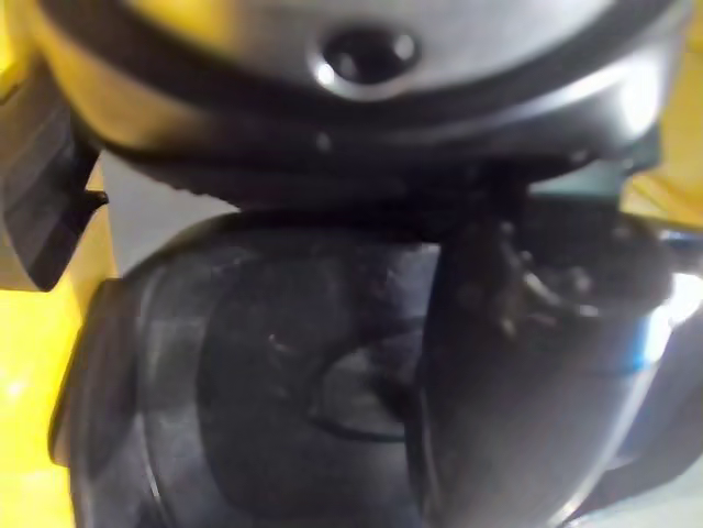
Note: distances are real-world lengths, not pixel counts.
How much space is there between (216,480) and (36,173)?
0.233 ft

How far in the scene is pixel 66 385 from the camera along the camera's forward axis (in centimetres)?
7.2

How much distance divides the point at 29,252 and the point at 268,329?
0.149 ft

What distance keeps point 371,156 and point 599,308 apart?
0.033 m

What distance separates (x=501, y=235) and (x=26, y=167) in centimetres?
8.1

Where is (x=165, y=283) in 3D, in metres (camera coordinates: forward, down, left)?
(0.063, 0.000, 0.038)

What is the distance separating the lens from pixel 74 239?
7.0cm

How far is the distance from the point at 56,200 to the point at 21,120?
0.015 meters

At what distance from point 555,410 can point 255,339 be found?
5.3cm

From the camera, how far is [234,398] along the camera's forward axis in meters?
0.070

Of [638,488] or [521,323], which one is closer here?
[521,323]

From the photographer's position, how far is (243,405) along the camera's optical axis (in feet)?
0.230

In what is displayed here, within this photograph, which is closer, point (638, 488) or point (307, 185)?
point (307, 185)

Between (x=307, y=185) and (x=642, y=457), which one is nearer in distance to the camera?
(x=307, y=185)

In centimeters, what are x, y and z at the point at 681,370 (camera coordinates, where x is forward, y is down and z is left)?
(12.0, 3.2, -11.6)

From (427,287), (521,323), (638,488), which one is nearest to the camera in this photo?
(521,323)

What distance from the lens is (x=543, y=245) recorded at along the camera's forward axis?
41 millimetres

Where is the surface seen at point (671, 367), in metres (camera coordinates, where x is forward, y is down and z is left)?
(0.119, 0.031, -0.112)

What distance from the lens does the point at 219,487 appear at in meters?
0.073

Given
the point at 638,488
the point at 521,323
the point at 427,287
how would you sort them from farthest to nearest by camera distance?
the point at 638,488 → the point at 427,287 → the point at 521,323

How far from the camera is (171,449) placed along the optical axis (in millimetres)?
72

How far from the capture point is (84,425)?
6.4 centimetres

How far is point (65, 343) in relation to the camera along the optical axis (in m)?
0.074
